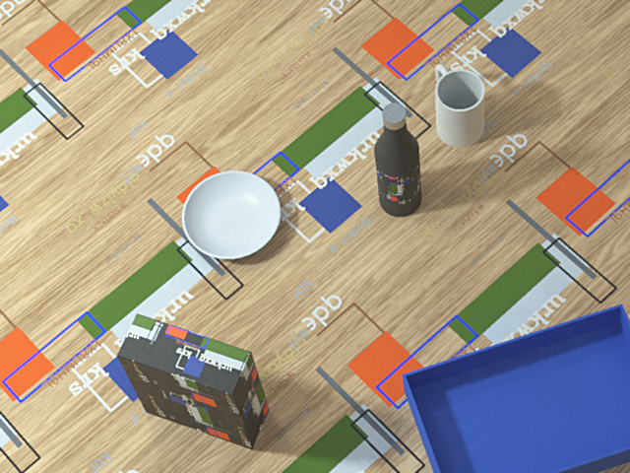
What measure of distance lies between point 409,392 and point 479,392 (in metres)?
0.106

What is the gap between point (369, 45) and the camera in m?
2.330

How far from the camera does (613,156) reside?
2.213m

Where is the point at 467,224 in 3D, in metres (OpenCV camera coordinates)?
(0.211, -0.017, 2.185)

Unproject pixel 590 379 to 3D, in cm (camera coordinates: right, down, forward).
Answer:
(36.0, 18.7, 206.4)

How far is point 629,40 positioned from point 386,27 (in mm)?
356

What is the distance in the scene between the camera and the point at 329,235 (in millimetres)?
2196

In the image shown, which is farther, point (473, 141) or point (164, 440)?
point (473, 141)

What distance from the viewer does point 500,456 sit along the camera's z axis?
202.8cm

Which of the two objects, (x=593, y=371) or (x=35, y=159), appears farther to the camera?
(x=35, y=159)

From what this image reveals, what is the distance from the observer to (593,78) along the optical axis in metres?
2.273

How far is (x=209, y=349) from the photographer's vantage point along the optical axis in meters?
1.915

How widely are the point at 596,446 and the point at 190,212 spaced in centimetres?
64.2

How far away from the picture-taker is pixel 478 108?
2167 millimetres

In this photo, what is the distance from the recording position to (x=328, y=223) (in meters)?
2.204

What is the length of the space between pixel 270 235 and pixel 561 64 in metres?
0.500
